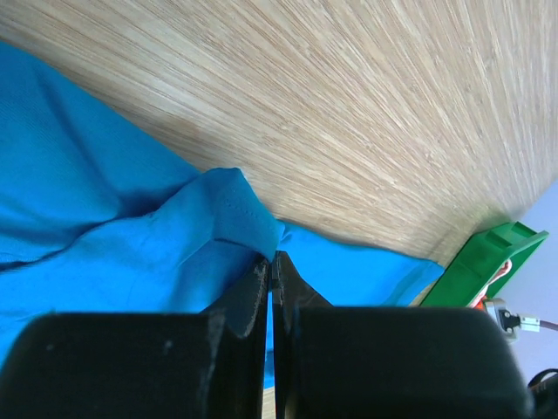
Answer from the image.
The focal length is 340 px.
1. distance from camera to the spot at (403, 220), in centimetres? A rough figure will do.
About 34 centimetres from the camera.
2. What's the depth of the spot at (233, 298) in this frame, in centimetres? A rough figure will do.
It's roughly 9 centimetres from the lens.
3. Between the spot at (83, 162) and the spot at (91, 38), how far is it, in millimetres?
~42 millimetres
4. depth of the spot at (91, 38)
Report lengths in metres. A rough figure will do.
Looks like 0.11 metres.
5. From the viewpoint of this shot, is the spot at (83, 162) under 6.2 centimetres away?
No.
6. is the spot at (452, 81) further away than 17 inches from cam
No.
